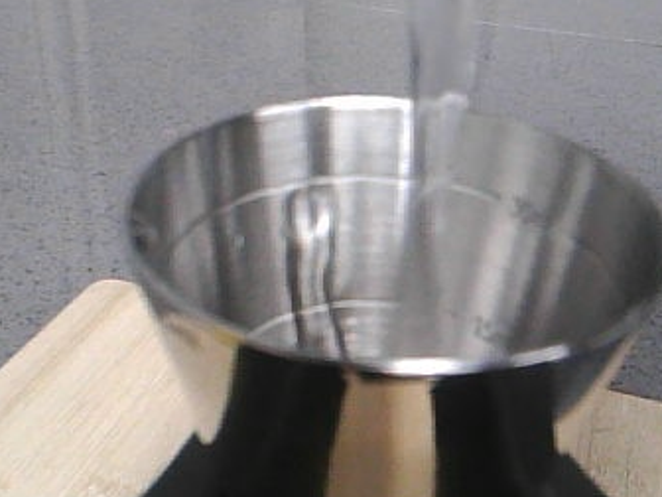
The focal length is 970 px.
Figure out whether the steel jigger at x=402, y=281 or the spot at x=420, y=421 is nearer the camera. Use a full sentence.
The spot at x=420, y=421 and the steel jigger at x=402, y=281 differ in depth, and the closer of them is the spot at x=420, y=421.
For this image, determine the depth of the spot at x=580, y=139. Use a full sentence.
The distance from the camera to the spot at x=580, y=139 is 56.9cm.
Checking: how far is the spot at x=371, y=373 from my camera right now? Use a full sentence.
From the look of it, the spot at x=371, y=373 is 6.3cm from the camera.
